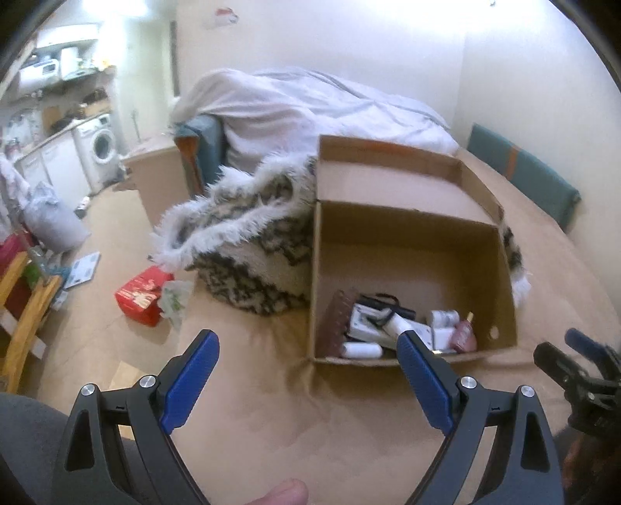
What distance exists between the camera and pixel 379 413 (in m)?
0.240

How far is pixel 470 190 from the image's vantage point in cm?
35.1

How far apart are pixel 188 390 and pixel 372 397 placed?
250 millimetres

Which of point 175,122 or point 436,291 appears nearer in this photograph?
point 436,291

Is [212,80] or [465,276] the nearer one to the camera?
[465,276]

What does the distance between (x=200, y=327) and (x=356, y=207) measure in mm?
274

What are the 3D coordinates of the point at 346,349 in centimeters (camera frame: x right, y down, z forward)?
(4.6, 10.1, 27.3)

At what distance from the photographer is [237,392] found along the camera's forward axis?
25.3 cm

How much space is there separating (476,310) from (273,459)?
0.366 metres

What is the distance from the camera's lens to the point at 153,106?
204.3 cm

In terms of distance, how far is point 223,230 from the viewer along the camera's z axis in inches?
12.97

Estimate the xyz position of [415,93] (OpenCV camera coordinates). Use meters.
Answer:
(0.800, -1.268, 1.313)

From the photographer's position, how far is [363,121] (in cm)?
90.2

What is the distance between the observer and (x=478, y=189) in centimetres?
33.1

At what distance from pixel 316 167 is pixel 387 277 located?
191 mm

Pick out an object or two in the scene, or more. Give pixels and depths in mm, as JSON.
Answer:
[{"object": "open cardboard box", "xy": [411, 248], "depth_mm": 367}, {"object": "shaggy black-and-white throw", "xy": [248, 248], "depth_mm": 324}, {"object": "red packet", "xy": [142, 295], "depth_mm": 776}, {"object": "pink perfume bottle", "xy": [464, 331], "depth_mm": 279}]

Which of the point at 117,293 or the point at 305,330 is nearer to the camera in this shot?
the point at 305,330

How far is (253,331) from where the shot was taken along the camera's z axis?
1.046 feet
